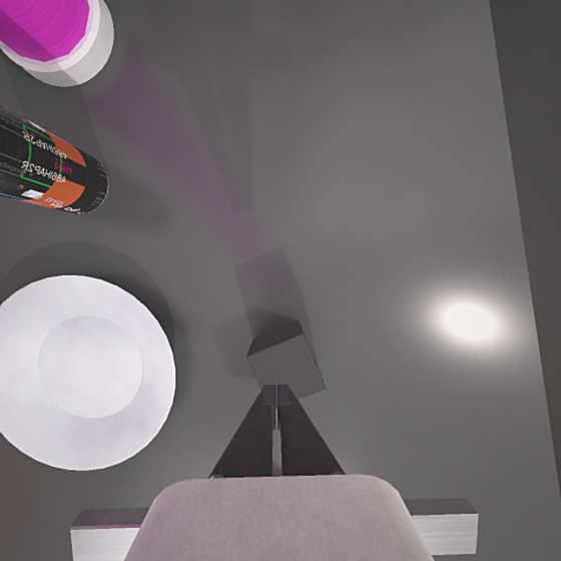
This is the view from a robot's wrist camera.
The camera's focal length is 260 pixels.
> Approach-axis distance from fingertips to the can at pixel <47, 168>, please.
Roughly 3.3 cm
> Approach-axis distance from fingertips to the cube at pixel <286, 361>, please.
Roughly 4.1 cm
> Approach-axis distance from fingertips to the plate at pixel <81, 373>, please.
Roughly 8.8 cm
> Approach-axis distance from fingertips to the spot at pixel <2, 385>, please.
Roughly 7.9 cm
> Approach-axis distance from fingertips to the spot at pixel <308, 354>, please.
Roughly 4.1 cm
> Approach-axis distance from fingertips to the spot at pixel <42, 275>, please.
Roughly 9.6 cm
